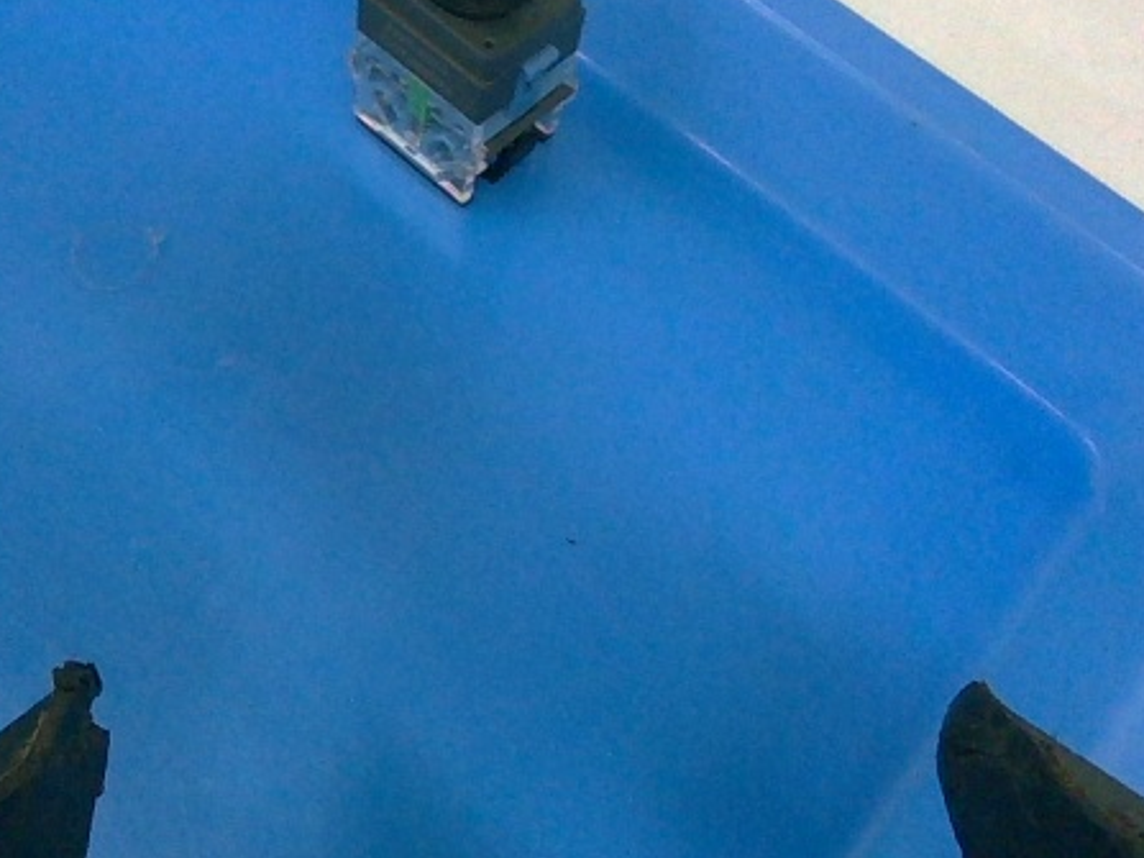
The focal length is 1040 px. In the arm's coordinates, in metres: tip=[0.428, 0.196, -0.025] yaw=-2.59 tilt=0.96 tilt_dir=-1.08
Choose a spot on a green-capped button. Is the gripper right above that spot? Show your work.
Green-capped button: pixel (469, 8)
Going straight down, the gripper lands at: (458, 823)
Error right in the image ≈ -0.003 m
Error up in the image ≈ 0.124 m
Image right, in the arm's axes = (cos(yaw), sin(yaw)) = (cos(-2.59), sin(-2.59)) = (-0.852, -0.524)
Image up, in the arm's axes = (-sin(yaw), cos(yaw)) = (0.524, -0.852)
Move = error right × image right + error up × image up = -0.003 × (-0.852, -0.524) + 0.124 × (0.524, -0.852) = (0.068, -0.104) m
Goal = tip + move = (0.428, 0.196) + (0.068, -0.104) = (0.496, 0.092) m
Distance to move = √(0.068² + (-0.104)²) = 0.124 m
Lined up (within 0.02 m)? 0.124 ≥ 0.02, so no
